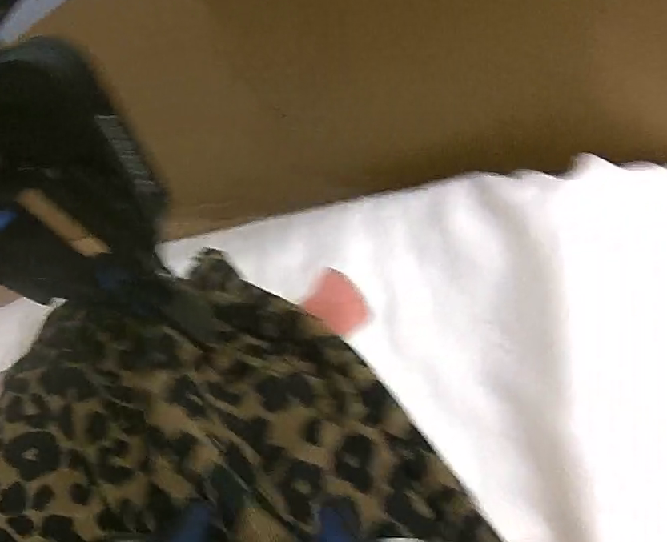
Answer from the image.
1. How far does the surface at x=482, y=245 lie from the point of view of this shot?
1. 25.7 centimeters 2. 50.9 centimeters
1.
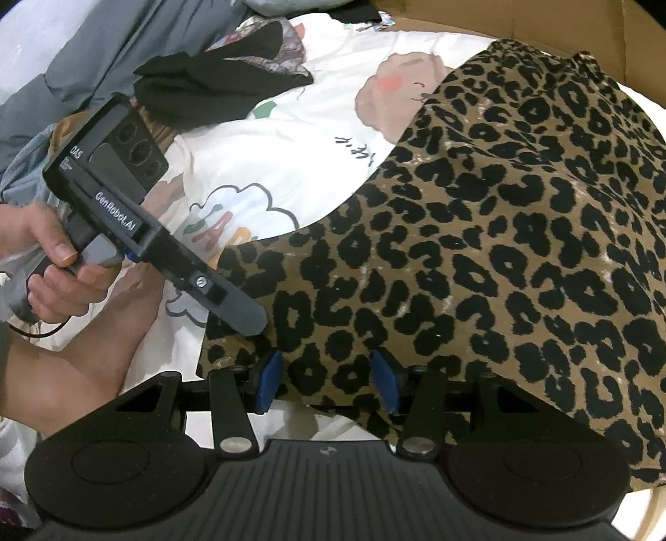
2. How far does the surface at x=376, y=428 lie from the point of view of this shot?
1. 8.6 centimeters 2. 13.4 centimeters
2.
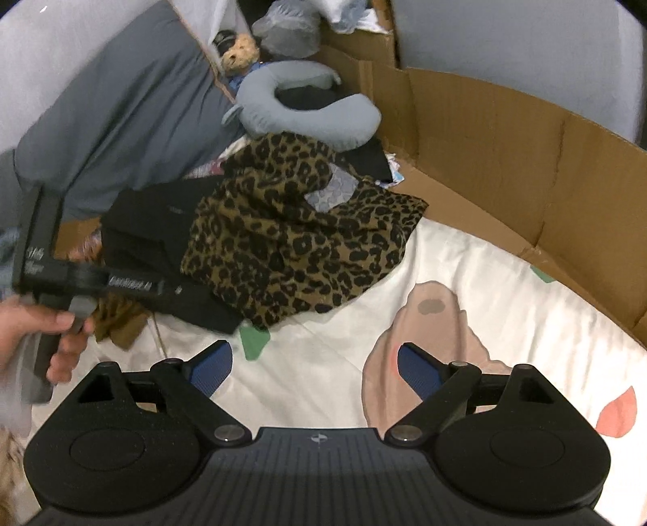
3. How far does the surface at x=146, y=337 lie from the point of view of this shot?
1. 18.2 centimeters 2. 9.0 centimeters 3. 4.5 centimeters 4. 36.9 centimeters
4.
